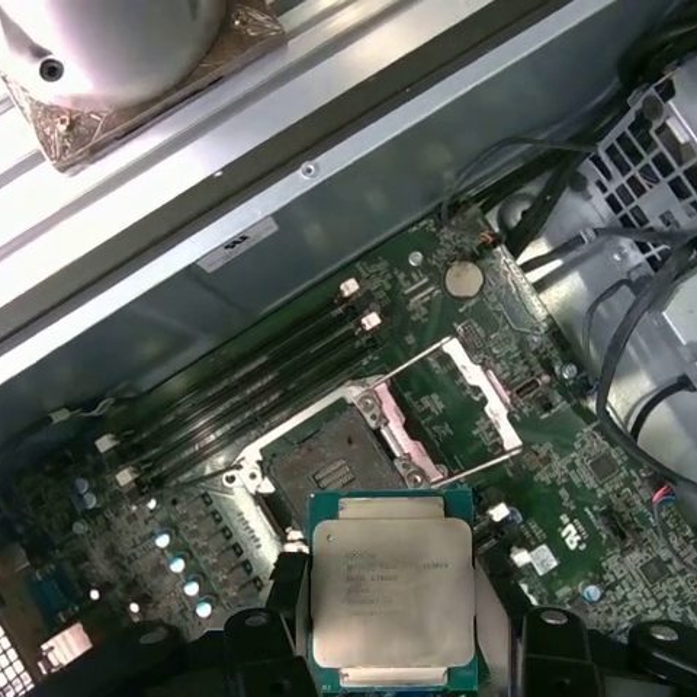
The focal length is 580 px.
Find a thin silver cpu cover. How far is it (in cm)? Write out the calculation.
Location: (392, 581)
Opposite edges: (392, 520), (392, 667)
Apparent size = 667 − 520 = 147 px
True size ≈ 3.7 cm
Distance from the camera = focal length × true size ÷ apparent size = 580 × 3.7 ÷ 147 = 14.6 cm
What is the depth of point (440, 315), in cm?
30.9
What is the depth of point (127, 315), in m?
0.202
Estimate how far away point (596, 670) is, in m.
0.095
